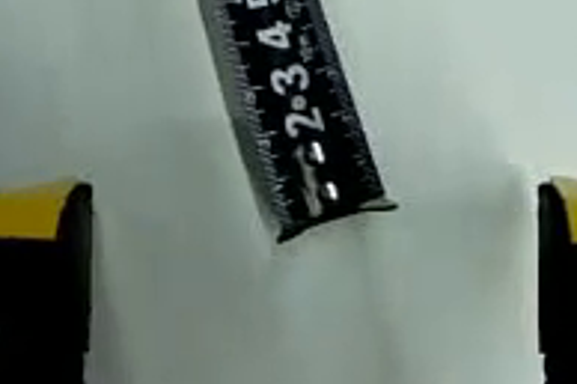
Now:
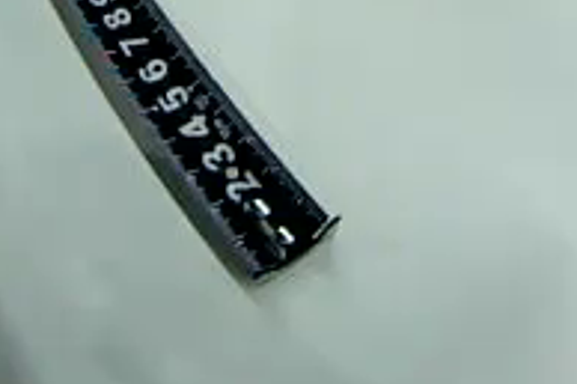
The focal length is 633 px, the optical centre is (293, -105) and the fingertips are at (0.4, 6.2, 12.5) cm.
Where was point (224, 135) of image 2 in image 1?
[305, 57]
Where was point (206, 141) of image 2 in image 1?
[283, 56]
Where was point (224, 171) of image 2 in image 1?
[290, 97]
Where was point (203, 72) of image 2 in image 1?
out of view
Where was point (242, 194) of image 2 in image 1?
[300, 131]
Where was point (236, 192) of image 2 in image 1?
[295, 125]
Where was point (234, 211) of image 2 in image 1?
[285, 148]
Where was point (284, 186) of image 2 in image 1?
[349, 139]
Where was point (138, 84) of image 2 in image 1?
out of view
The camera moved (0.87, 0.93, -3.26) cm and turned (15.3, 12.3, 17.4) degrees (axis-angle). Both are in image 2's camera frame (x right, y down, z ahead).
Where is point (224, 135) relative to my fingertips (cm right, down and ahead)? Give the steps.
Match in image 1: (305, 57)
Lens distortion: too large to triangulate
Estimated depth ≈ 15.1 cm
Right of the camera ≈ -1.7 cm
Down from the camera ≈ 6.1 cm
Offset = (right, down, depth) - fingertips = (-1.7, 6.1, 15.1) - (0.4, 6.2, 12.5) = (-2.1, -0.1, 2.6) cm
Would the fingertips close on that exact spot? no
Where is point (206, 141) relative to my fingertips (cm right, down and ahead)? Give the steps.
Match in image 1: (283, 56)
Lens distortion: too large to triangulate
Estimated depth ≈ 15.0 cm
Right of the camera ≈ -2.2 cm
Down from the camera ≈ 6.2 cm
Offset = (right, down, depth) - fingertips = (-2.2, 6.2, 15.0) - (0.4, 6.2, 12.5) = (-2.6, 0.0, 2.5) cm
Would the fingertips close on that exact spot? no
